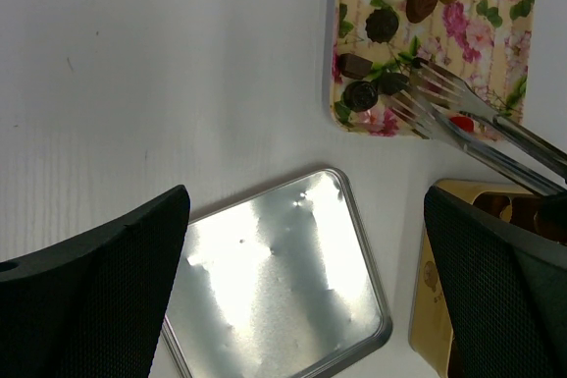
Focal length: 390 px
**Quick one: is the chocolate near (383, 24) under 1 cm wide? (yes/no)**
No.

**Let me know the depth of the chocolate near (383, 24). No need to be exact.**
34 cm.

